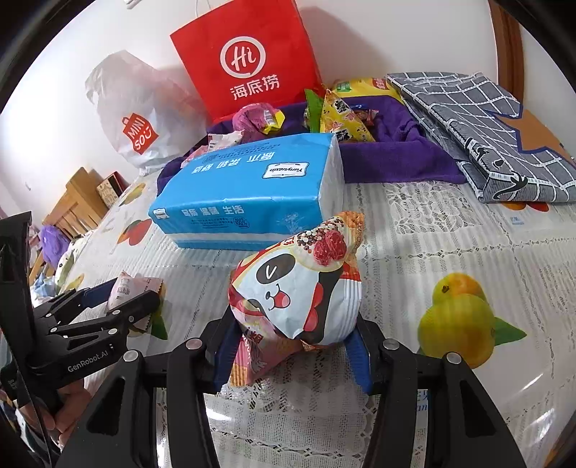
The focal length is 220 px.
### Of the spot at pixel (217, 273) and the spot at pixel (225, 73), which lies nearer to the camera?
A: the spot at pixel (217, 273) B: the spot at pixel (225, 73)
A: the spot at pixel (217, 273)

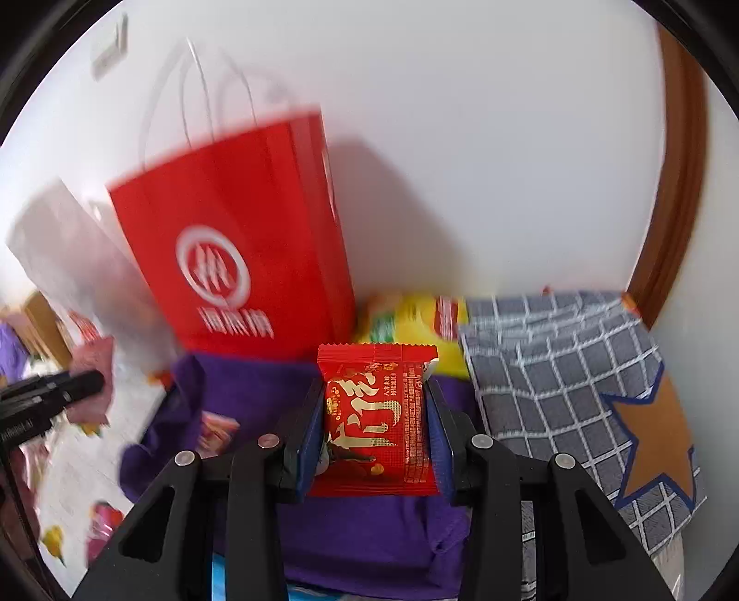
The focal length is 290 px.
### Of the spot at pixel (454, 242) and the spot at pixel (430, 121), which lies nearer to the camera?
A: the spot at pixel (430, 121) B: the spot at pixel (454, 242)
A: the spot at pixel (430, 121)

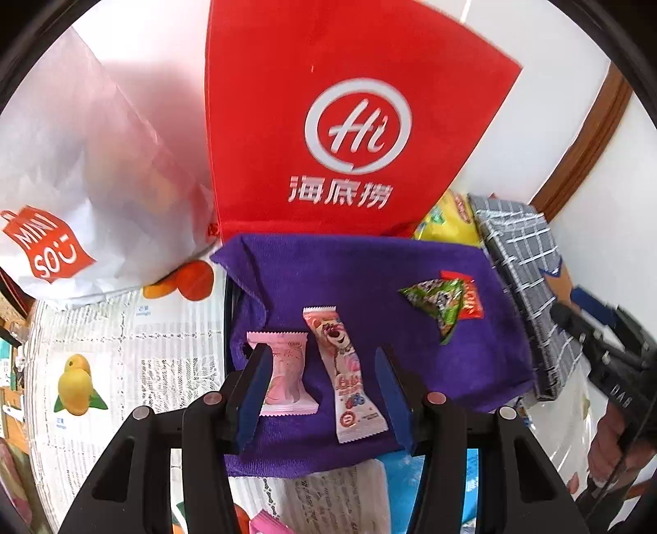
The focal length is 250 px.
### Of the spot at pixel (321, 134) and the spot at pixel (491, 192), which lies nearer to the camera?
A: the spot at pixel (491, 192) B: the spot at pixel (321, 134)
B: the spot at pixel (321, 134)

